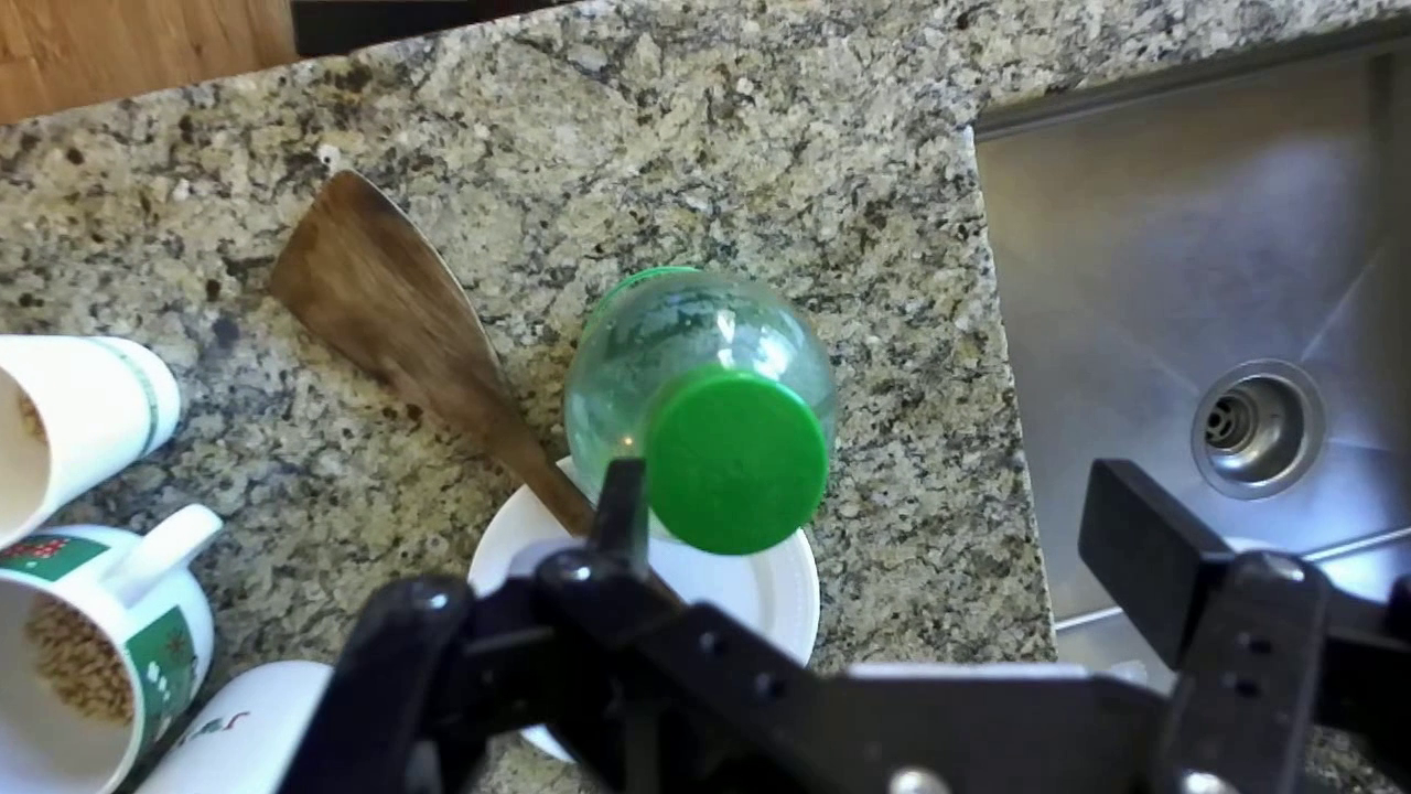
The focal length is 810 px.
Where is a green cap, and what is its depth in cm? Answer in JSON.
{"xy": [736, 448], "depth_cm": 17.6}
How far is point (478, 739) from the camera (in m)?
0.11
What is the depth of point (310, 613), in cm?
42.8
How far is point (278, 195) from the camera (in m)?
0.39
